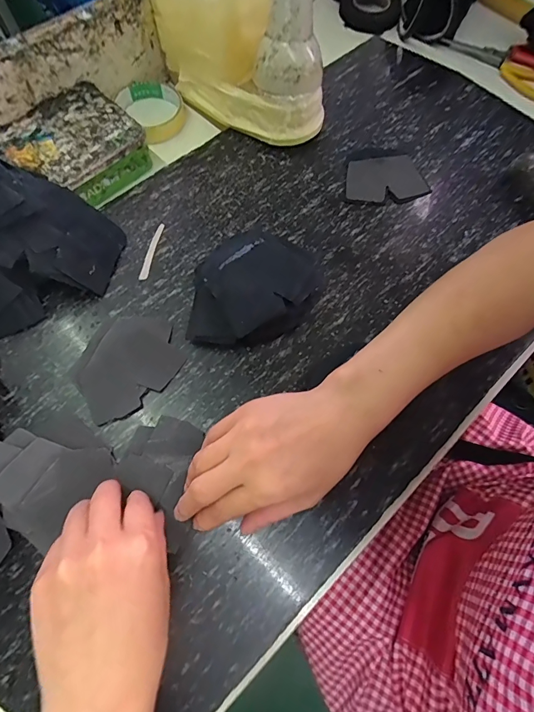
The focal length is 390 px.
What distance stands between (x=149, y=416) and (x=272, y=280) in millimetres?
157

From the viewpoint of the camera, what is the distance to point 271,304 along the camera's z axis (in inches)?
13.30

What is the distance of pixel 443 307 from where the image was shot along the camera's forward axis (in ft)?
0.916

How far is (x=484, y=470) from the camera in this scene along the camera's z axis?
438 millimetres

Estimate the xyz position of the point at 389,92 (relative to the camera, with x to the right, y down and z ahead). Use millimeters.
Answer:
(150, -325, 482)

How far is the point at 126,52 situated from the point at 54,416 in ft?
1.349

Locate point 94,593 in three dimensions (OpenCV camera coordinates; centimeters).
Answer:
(-8.9, 12.2, 20.1)

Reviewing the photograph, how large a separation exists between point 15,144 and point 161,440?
34.0 cm

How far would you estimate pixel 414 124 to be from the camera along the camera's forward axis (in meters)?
0.463

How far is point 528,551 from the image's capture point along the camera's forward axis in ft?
0.857

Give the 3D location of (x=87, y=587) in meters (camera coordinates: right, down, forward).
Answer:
(-0.093, 0.119, 0.202)

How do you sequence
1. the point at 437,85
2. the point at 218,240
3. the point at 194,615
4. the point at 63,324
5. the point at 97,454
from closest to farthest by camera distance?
the point at 194,615 → the point at 97,454 → the point at 63,324 → the point at 218,240 → the point at 437,85

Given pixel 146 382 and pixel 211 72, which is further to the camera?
pixel 211 72

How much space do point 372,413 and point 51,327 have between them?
0.289 metres

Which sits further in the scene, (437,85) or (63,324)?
(437,85)

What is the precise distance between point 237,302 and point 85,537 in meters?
0.203

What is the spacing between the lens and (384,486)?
0.314m

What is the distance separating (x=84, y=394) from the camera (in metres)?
0.330

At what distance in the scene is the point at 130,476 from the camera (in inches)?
12.10

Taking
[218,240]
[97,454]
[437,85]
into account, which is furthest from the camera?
[437,85]

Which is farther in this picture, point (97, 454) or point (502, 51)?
point (502, 51)

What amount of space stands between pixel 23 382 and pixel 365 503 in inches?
11.96

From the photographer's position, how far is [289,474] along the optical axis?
0.247 m
